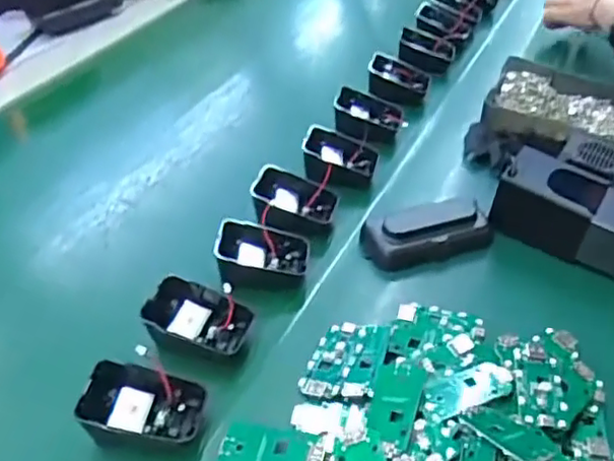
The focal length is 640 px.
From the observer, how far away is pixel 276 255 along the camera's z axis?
0.516 m

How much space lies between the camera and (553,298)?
1.650 feet

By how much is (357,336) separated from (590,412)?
0.167 meters

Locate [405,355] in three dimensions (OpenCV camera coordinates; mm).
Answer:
(69, 87, 436)

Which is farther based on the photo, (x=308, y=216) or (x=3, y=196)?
(x=3, y=196)

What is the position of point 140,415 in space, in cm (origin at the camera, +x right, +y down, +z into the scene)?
(-9.9, 11.4, 41.7)

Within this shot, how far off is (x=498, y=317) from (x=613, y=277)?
0.101m

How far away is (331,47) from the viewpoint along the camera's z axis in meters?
1.446

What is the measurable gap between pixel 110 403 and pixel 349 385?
5.66 inches

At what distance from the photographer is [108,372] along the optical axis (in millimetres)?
417

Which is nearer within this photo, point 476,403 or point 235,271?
point 476,403

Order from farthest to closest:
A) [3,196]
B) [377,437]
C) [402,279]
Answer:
[3,196]
[402,279]
[377,437]

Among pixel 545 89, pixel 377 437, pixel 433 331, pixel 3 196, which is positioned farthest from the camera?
pixel 3 196

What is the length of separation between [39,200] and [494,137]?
1.662 ft

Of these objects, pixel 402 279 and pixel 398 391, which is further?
pixel 402 279

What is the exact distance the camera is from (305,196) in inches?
22.46

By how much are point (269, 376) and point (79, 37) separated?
1.710 feet

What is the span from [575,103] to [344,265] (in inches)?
12.24

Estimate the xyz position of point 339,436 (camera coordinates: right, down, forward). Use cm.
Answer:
(2.1, 12.5, 39.1)

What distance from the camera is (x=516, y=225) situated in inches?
20.41

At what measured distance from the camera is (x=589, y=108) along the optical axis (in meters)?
0.635

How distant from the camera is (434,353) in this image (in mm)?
431

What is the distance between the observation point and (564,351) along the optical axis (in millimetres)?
425
